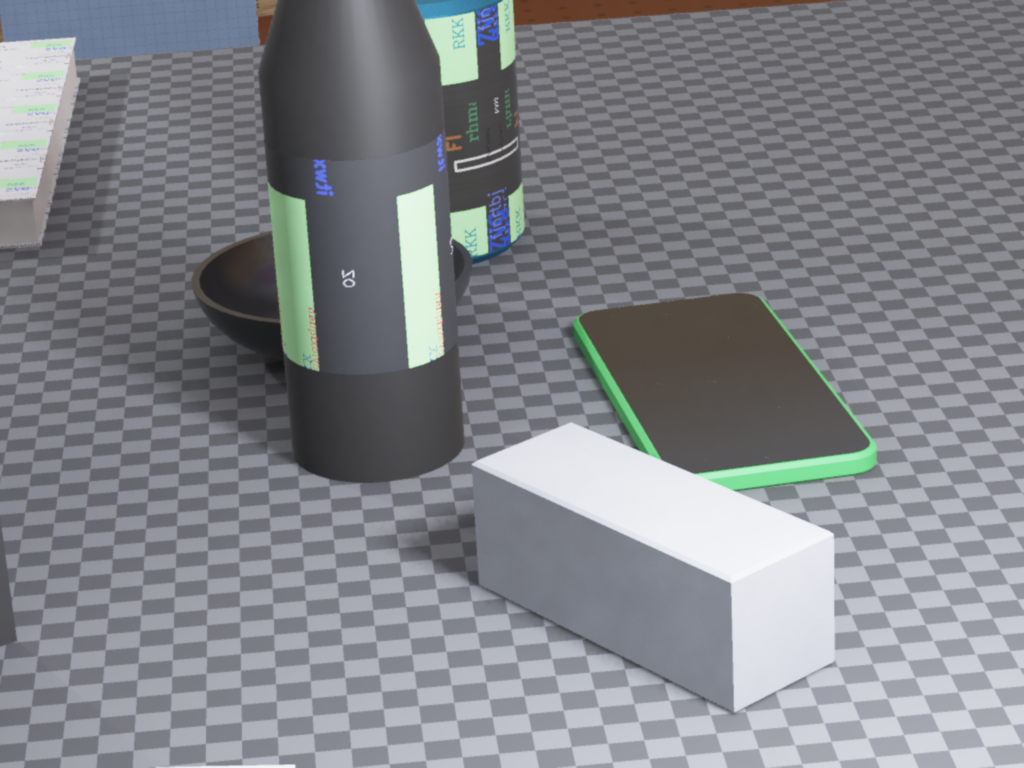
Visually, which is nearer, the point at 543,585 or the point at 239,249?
the point at 543,585

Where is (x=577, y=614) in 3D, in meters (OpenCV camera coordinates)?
(0.020, 0.069, 0.840)

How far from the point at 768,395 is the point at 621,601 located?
17.9 centimetres

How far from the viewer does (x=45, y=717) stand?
816mm

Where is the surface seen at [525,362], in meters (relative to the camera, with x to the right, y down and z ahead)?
(0.005, -0.008, 1.039)

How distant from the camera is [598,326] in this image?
1045 millimetres

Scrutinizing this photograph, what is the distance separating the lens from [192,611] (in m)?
0.871

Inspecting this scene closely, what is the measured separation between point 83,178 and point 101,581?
400 mm

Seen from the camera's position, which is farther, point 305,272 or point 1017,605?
point 305,272

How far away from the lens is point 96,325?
3.590 feet

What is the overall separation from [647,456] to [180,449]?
0.203 m

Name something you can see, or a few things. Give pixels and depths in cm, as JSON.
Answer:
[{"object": "block", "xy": [656, 564], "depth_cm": 80.3}]

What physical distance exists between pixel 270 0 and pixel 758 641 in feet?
12.333

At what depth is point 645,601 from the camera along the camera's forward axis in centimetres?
81.2

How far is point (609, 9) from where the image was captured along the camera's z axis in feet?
14.444

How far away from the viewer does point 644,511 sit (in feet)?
2.693

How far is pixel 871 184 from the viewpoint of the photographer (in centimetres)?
119.7

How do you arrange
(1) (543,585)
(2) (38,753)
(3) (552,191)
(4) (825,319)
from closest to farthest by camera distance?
1. (2) (38,753)
2. (1) (543,585)
3. (4) (825,319)
4. (3) (552,191)
